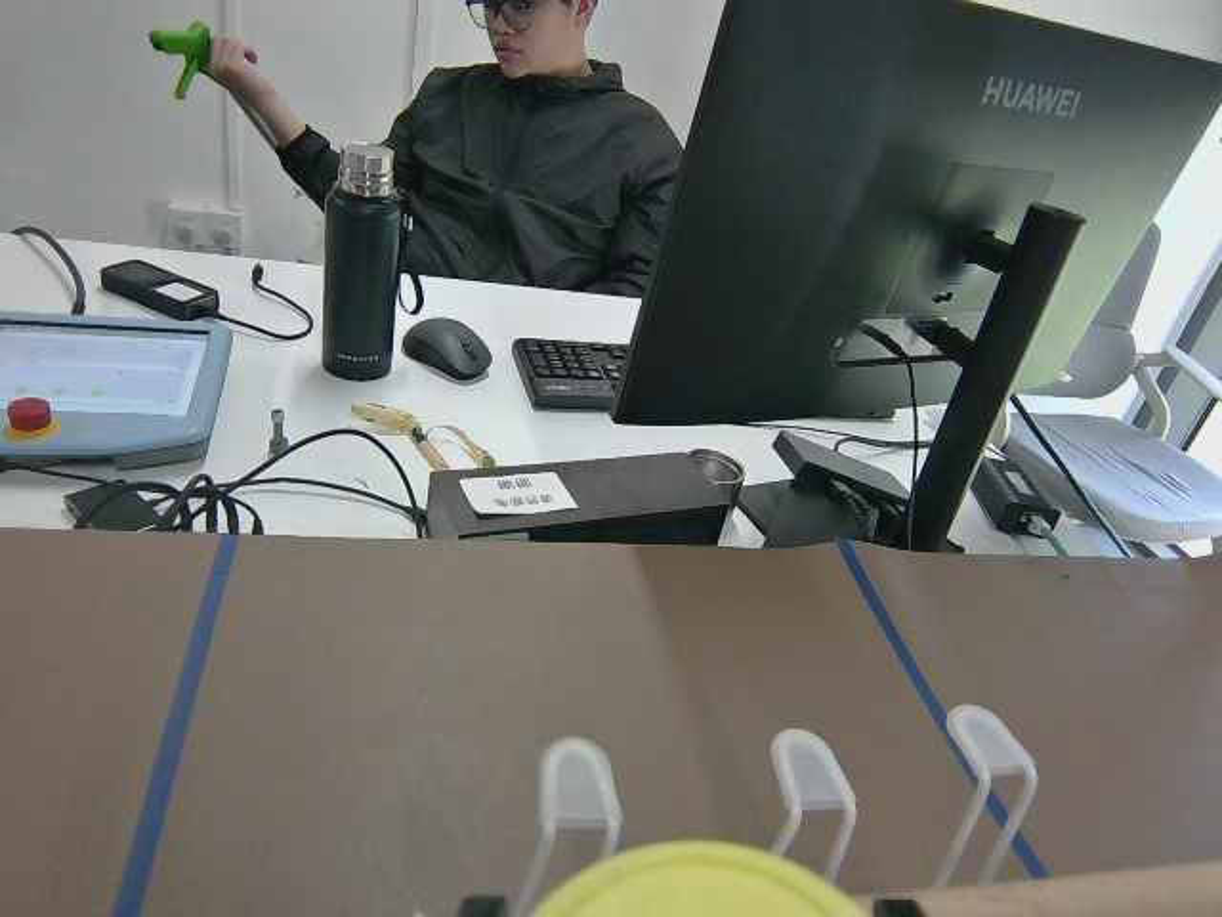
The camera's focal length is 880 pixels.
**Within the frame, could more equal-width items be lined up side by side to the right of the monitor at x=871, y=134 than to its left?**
no

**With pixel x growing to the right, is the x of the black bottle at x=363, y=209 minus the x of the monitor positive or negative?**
negative

